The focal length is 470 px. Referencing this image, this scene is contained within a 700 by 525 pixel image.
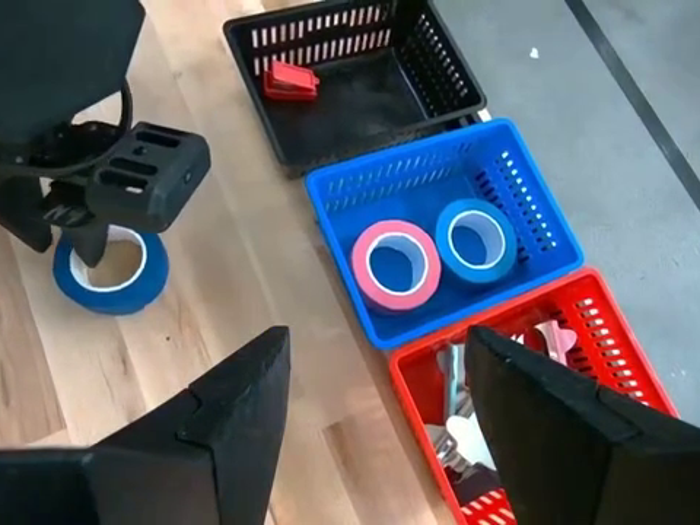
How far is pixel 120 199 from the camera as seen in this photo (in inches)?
7.53

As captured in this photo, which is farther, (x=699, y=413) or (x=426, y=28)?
(x=699, y=413)

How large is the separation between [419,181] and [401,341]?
0.448 feet

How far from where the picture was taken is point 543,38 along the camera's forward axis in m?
1.598

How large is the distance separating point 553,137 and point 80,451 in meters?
1.619

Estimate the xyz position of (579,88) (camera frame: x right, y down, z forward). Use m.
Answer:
(0.754, -0.573, 1.559)

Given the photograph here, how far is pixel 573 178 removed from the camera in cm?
142.9

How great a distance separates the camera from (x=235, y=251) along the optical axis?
317mm

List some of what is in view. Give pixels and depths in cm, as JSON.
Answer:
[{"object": "blue roll", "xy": [473, 244], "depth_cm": 34.9}, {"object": "pink roll", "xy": [393, 266], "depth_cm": 33.1}, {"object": "red basket", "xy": [594, 315], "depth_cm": 30.7}, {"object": "black basket", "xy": [449, 66], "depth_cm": 34.4}, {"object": "blue basket", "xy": [346, 184], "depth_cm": 30.5}]

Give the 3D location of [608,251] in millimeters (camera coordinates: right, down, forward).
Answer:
(745, -31, 1368)

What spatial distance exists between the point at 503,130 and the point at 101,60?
26.0cm

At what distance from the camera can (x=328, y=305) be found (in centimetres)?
31.9

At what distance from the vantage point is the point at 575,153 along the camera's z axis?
4.796 feet

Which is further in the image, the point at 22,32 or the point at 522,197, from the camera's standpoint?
the point at 522,197

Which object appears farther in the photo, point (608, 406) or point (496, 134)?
point (496, 134)

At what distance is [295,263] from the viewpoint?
0.323 metres

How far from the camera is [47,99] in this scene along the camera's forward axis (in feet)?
0.441

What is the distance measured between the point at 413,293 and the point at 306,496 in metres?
0.139
